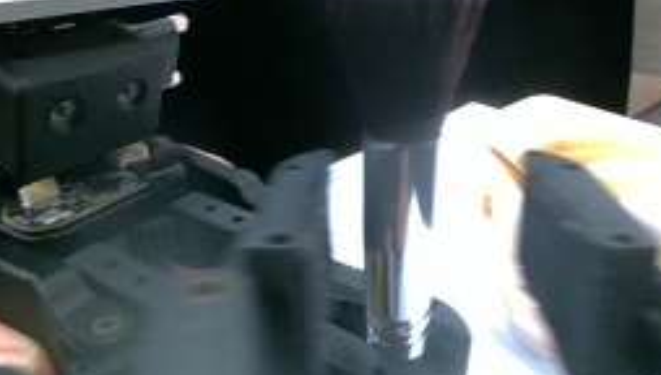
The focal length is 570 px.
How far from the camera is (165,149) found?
0.184 m

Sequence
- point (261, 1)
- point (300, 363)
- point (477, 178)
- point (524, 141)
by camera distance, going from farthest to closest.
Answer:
point (261, 1) > point (524, 141) > point (477, 178) > point (300, 363)

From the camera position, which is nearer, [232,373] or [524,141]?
[232,373]

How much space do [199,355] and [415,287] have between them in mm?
47

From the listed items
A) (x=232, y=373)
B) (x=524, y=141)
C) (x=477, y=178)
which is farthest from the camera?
(x=524, y=141)

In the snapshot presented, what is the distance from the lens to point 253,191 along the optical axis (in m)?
0.169

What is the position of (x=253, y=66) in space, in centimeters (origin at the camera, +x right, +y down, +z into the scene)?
(-15.1, -24.4, 114.3)

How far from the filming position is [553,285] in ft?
0.260

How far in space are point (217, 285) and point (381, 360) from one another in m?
0.043

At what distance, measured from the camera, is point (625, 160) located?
312mm

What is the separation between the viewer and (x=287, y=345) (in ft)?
0.315

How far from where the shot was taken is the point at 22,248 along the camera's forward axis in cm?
13.9

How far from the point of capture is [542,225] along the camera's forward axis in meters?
0.082

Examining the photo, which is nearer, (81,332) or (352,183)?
(81,332)

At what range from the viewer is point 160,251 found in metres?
0.168

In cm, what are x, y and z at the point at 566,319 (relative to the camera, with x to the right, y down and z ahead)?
(3.3, 1.8, 7.6)

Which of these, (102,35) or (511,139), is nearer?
(102,35)

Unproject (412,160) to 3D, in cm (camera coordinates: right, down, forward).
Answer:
(1.3, -0.4, 9.0)

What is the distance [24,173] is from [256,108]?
103.5cm

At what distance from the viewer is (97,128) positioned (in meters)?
0.158

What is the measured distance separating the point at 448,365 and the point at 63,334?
79 millimetres

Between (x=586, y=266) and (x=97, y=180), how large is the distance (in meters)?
0.134
